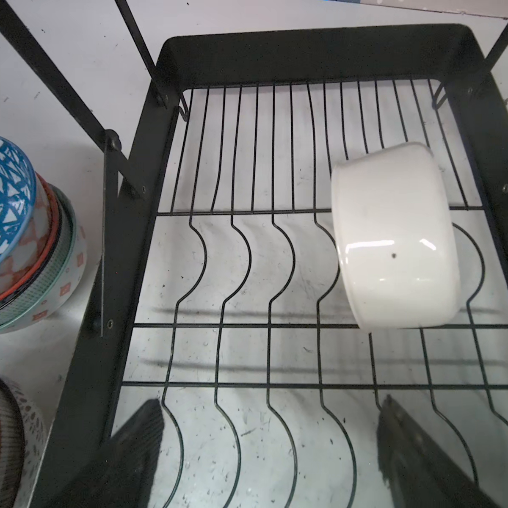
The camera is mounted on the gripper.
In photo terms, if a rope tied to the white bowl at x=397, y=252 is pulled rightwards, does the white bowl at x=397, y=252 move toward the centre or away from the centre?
away from the centre
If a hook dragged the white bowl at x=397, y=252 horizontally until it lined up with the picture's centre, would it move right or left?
left
